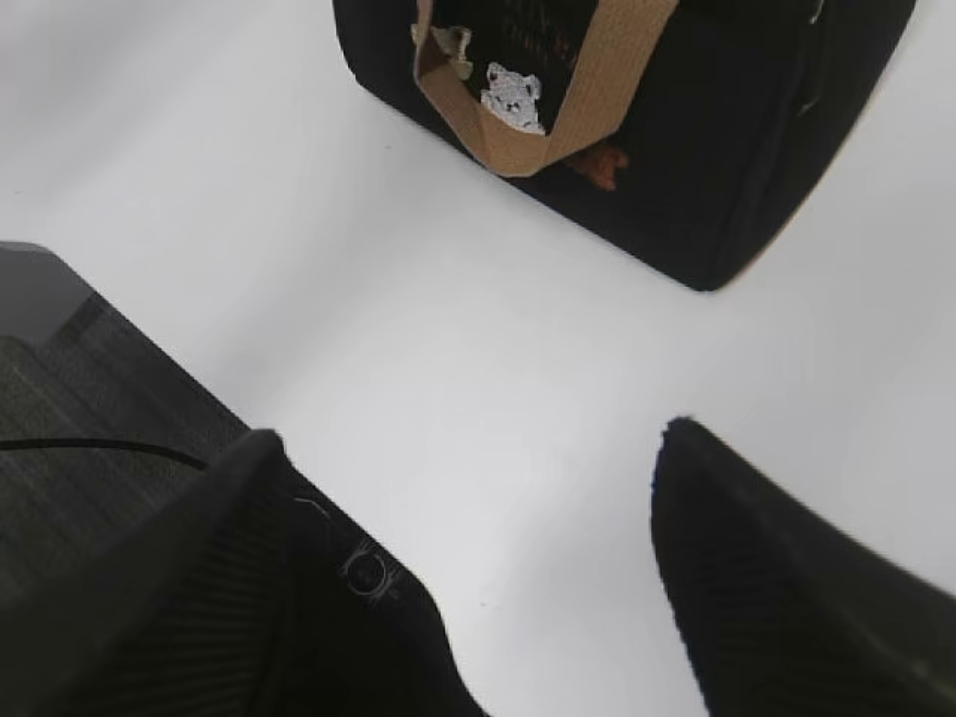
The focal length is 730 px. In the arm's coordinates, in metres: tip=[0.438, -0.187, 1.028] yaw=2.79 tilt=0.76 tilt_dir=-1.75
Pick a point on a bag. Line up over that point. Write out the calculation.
Bag: at (599, 44)
Where the gripper would land: (550, 542)
Gap right in the image ~ 0.033 m
Gap up in the image ~ 0.186 m
Image right, in the arm's axes = (cos(yaw), sin(yaw)) = (cos(2.79), sin(2.79)) = (-0.939, 0.344)
Image up, in the arm's axes = (-sin(yaw), cos(yaw)) = (-0.344, -0.939)
Move = gap right * image right + gap up * image up = 0.033 * (-0.939, 0.344) + 0.186 * (-0.344, -0.939) = (-0.095, -0.163) m
New position = tip + move = (0.438, -0.187) + (-0.095, -0.163) = (0.343, -0.350) m
Length of the move = sqrt((-0.095)**2 + (-0.163)**2) = 0.189 m
Lined up before the move (within 0.02 m)? 0.189 >= 0.02, so no
